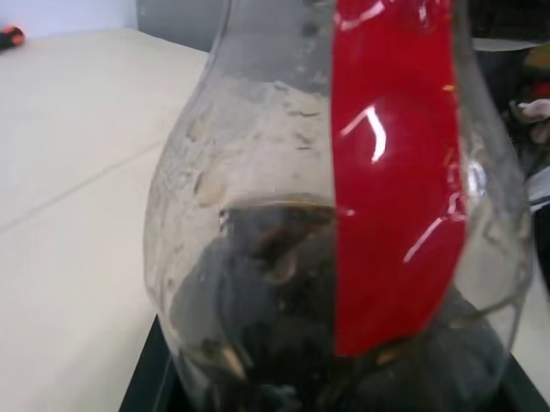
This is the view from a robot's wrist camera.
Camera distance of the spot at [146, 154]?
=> 34.9 cm
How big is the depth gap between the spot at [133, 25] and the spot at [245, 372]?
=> 70.7 cm
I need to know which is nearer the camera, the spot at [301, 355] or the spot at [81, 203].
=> the spot at [301, 355]
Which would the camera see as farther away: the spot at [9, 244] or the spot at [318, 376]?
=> the spot at [9, 244]
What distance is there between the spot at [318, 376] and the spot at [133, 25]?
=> 90.8 cm
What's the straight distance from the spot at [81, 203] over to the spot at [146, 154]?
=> 9.5 cm
